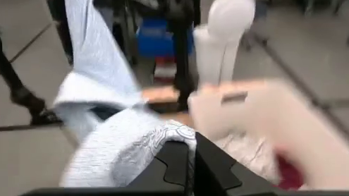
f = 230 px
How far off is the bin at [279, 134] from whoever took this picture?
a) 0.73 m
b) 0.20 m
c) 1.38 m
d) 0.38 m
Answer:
a) 0.73 m
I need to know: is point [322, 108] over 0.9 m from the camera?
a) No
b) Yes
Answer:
b) Yes
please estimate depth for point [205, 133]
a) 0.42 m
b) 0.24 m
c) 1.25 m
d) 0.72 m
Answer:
d) 0.72 m
